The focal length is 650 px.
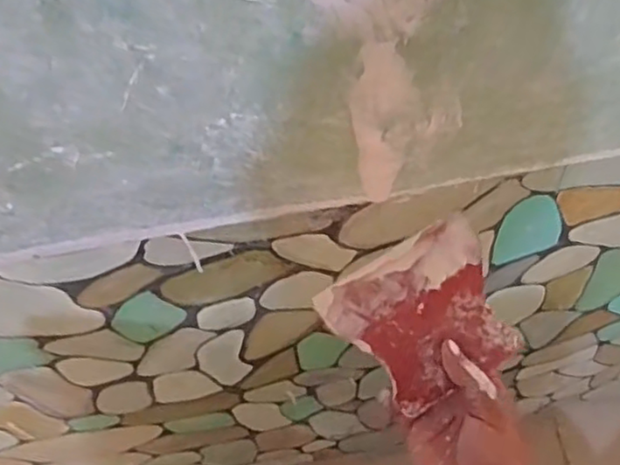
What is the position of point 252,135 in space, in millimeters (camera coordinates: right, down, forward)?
(-47, -80, 545)

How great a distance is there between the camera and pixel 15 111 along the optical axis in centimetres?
48.3

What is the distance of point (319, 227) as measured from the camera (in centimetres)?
67.1

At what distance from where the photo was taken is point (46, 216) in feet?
1.918

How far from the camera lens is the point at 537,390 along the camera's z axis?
52.55 inches

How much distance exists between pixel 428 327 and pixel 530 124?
0.809 feet

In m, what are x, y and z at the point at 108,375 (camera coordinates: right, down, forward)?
(-0.261, 0.186, 0.878)

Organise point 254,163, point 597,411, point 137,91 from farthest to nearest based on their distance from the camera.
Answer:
point 597,411 > point 254,163 > point 137,91

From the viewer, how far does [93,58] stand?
1.494 ft

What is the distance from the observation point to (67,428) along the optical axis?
3.401ft

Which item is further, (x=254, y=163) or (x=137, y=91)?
(x=254, y=163)

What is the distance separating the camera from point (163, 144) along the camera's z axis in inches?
21.03

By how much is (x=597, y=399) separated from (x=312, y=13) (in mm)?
1313

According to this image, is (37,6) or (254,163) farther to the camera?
(254,163)

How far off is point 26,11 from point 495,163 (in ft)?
1.375

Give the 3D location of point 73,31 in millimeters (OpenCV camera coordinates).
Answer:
(-152, -130, 435)

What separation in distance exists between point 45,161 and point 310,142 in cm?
21.0

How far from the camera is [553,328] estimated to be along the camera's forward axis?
3.433ft

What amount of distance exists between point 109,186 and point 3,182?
7.9 centimetres

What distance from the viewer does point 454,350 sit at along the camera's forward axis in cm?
43.4

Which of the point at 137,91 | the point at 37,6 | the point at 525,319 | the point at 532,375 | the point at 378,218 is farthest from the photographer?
the point at 532,375

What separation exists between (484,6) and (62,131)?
0.325 metres

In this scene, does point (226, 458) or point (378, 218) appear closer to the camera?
point (378, 218)
